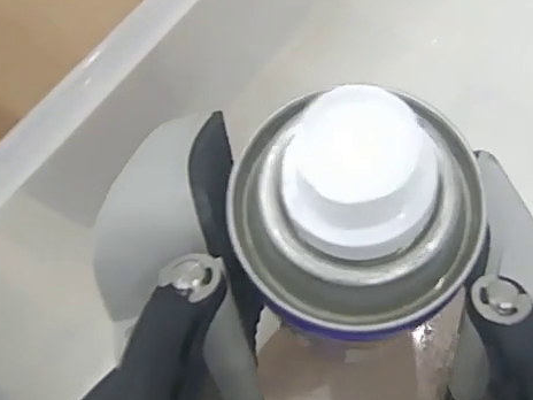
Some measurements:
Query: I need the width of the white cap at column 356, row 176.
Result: 1.1 inches
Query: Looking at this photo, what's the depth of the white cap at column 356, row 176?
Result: 3.6 inches
